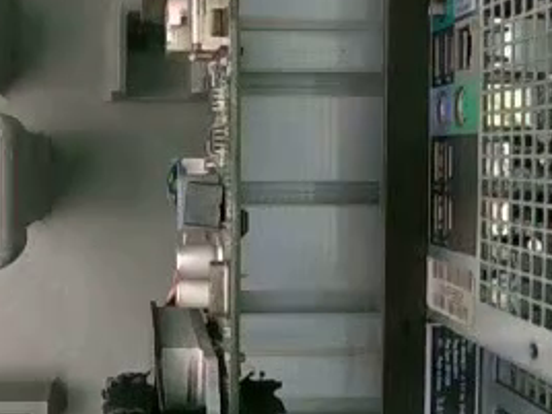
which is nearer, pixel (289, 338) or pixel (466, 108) Pixel (466, 108)
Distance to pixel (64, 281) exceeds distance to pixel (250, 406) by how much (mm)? About 139 mm
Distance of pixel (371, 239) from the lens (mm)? About 302 mm
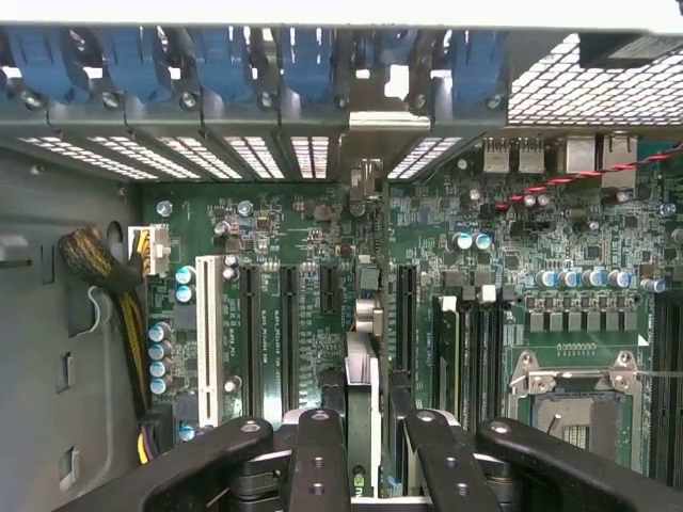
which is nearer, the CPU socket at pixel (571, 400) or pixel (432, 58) Pixel (432, 58)
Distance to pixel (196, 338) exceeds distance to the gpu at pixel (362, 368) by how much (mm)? About 80 mm
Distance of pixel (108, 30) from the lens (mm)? About 92 mm
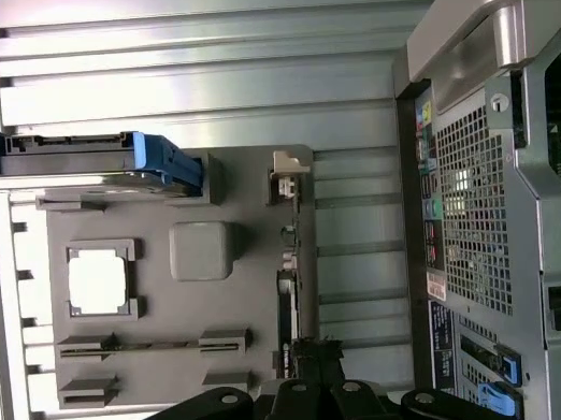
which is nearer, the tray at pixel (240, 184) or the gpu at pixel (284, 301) The gpu
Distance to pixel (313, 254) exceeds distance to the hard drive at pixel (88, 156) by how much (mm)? About 148 mm
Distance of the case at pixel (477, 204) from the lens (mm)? About 238 mm
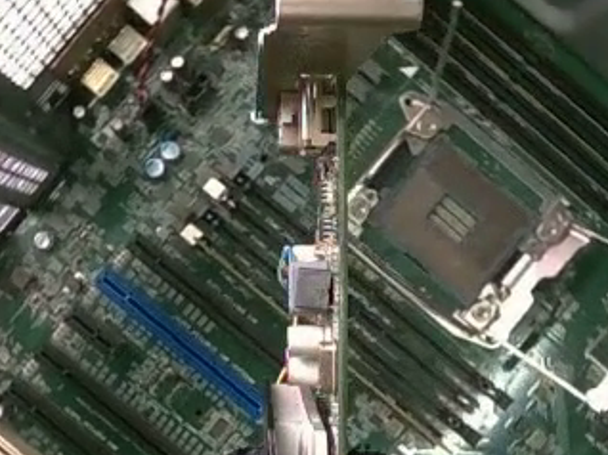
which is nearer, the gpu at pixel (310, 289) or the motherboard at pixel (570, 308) The gpu
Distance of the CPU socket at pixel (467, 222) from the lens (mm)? About 333 mm
